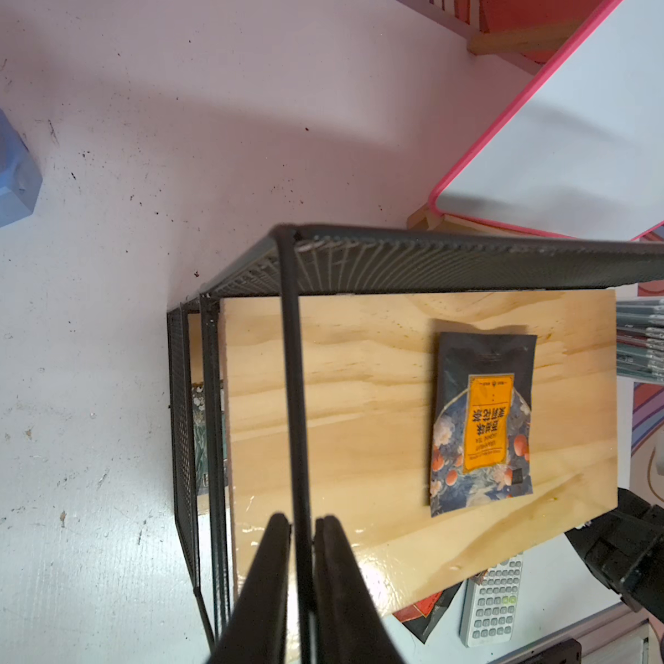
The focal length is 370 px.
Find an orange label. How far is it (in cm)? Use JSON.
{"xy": [482, 423], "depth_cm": 21.0}
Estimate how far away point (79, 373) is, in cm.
26.8
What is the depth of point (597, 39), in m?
0.225
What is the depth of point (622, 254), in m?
0.142
